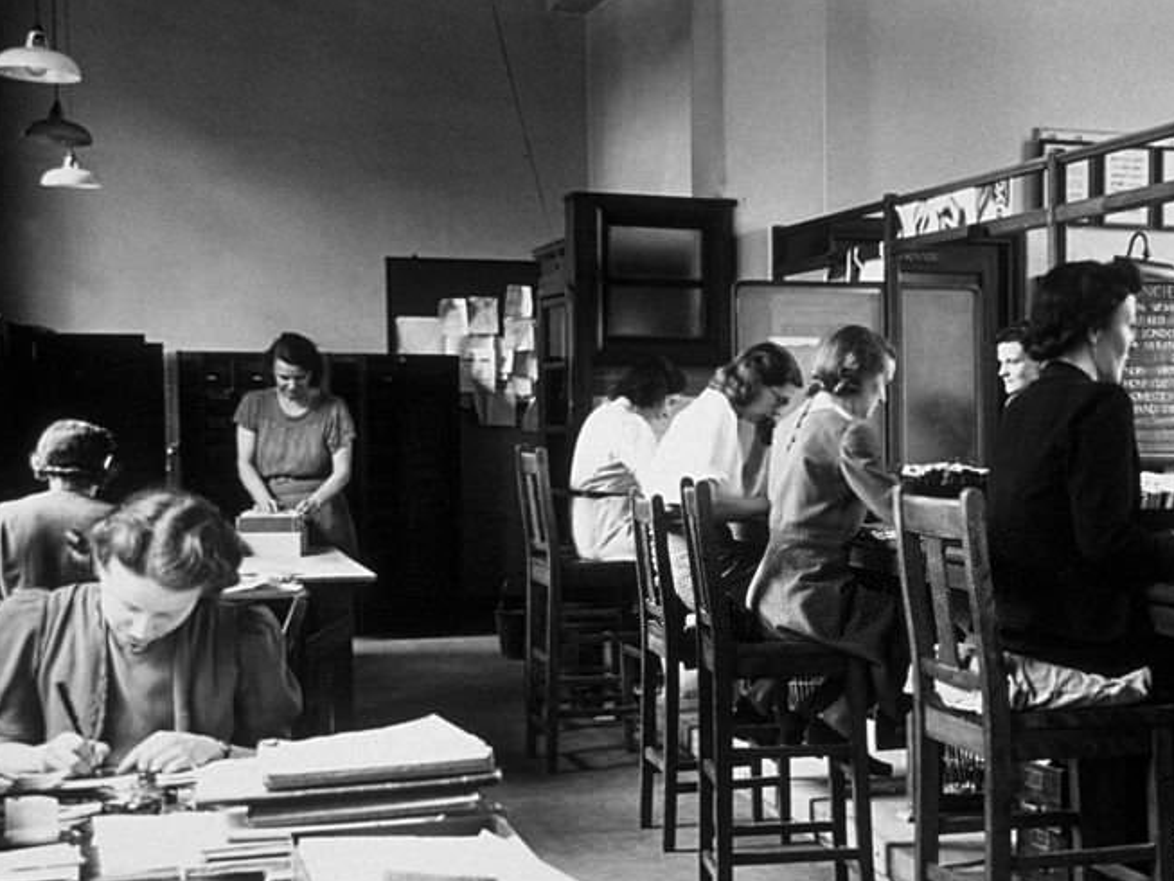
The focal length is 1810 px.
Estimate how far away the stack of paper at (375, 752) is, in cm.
230.5
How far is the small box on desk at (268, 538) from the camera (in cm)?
630.9
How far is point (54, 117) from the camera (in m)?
8.953
